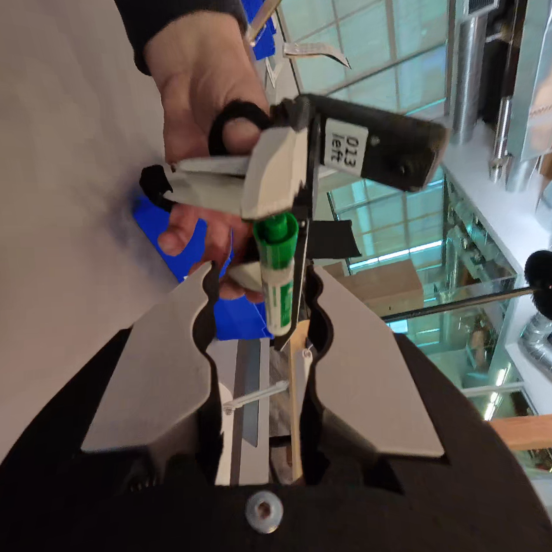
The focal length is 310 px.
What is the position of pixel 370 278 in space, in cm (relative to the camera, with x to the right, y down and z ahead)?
(123.1, 6.8, 423.8)

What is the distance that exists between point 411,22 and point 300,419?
18.291 feet

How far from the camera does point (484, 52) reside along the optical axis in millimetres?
4290

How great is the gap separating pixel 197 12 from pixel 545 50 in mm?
3785

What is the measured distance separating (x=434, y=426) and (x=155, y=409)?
0.199 ft

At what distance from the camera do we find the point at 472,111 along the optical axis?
4.437 m

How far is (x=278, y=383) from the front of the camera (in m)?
0.429

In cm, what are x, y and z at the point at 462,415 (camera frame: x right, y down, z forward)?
(4.1, 3.2, 6.9)

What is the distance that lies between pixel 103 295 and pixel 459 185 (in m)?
4.762

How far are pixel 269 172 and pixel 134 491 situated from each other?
10.9 centimetres

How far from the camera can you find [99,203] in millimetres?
368

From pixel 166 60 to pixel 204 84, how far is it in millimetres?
38

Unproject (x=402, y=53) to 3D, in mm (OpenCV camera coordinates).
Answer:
(1715, -3025, 4641)

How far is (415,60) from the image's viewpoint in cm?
470.0

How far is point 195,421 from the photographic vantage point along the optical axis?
66mm

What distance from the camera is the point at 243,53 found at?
235 mm

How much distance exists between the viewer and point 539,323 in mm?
3129

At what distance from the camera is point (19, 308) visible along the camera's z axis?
9.65 inches
